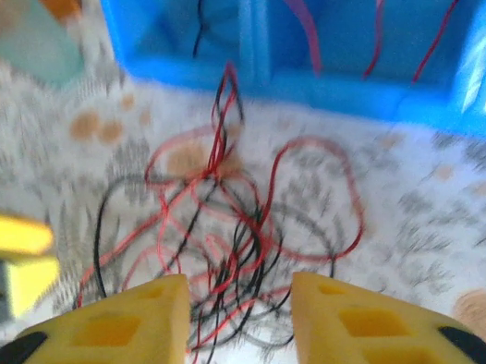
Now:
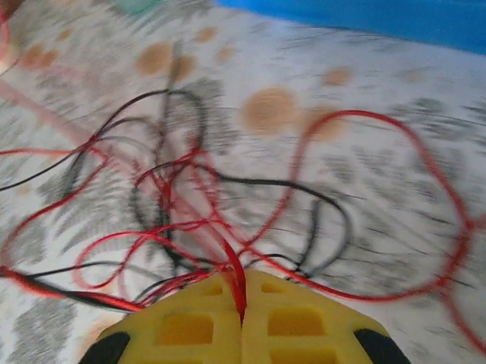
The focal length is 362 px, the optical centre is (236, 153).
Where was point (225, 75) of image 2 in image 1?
[149, 135]
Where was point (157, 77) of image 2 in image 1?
[91, 142]
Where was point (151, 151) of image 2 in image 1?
[99, 206]
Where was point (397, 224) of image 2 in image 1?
[285, 230]
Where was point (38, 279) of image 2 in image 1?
hidden
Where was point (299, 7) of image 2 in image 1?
[199, 84]
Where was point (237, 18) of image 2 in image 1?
[151, 86]
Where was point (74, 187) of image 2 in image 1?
hidden
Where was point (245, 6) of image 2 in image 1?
[157, 82]
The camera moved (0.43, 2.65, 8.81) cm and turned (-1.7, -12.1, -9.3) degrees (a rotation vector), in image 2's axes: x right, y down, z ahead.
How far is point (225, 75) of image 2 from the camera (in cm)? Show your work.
Match in image 1: (149, 135)
Lens distortion: small
Without the rotation = (149, 135) rotated by (1.7, 12.1, 9.3) degrees = (231, 117)
Parallax in y = 117 − 75 = 42 px
Pixels from centre = 117 − 153 = -36 px
Depth = (focal length × move down − pixels from centre × move ahead) ÷ parallax = (362 × 2.65 − (-36) × 8.81) ÷ 42 = (959.3 − (-317.16)) ÷ 42 = 1276.46 ÷ 42 = 30.4 cm
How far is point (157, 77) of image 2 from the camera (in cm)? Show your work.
Match in image 1: (91, 142)
Lens distortion: small
Without the rotation = (91, 142) rotated by (1.7, 12.1, 9.3) degrees = (178, 116)
Parallax in y = 116 − 77 = 39 px
Pixels from centre = 116 − 153 = -37 px
Depth = (focal length × move down − pixels from centre × move ahead) ÷ parallax = (362 × 2.65 − (-37) × 8.81) ÷ 39 = (959.3 − (-325.97)) ÷ 39 = 1285.27 ÷ 39 = 33.0 cm
